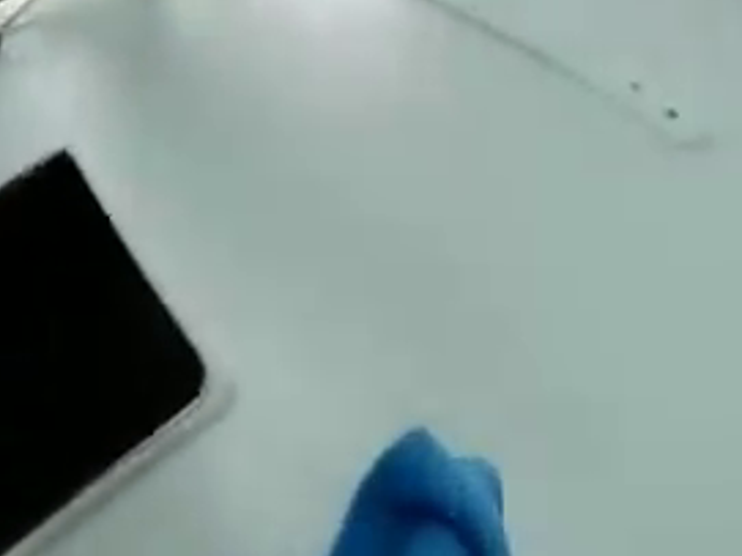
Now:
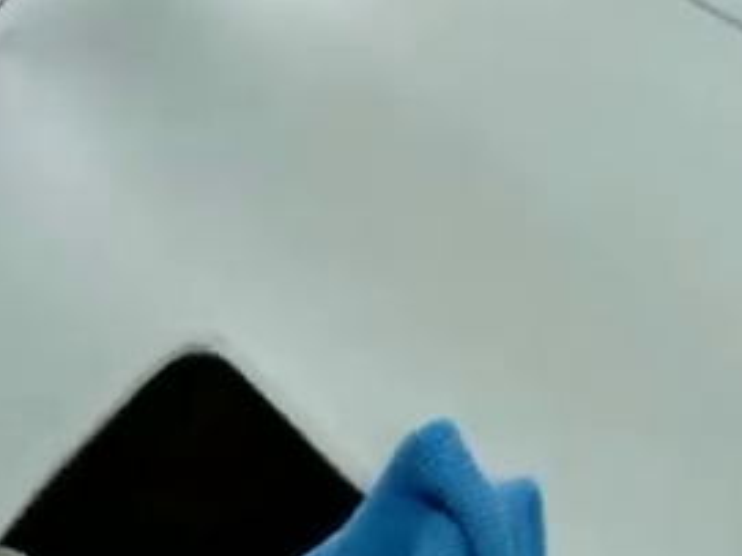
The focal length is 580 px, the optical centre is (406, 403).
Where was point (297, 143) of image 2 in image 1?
[142, 79]
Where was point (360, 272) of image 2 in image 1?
[139, 126]
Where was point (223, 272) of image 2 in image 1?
[86, 128]
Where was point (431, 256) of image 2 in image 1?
[172, 119]
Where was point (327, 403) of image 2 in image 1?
[101, 169]
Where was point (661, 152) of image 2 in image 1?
[323, 75]
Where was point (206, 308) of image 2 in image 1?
[73, 140]
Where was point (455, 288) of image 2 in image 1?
[175, 130]
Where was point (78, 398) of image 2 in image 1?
[6, 175]
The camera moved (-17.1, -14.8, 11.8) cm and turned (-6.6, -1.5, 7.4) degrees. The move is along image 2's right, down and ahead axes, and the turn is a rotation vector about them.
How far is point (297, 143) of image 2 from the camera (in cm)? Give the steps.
In image 1: (142, 79)
Lens distortion: too large to triangulate
Estimated depth ≈ 19.5 cm
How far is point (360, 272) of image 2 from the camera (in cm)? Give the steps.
In image 1: (139, 126)
Lens distortion: too large to triangulate
Estimated depth ≈ 17.4 cm
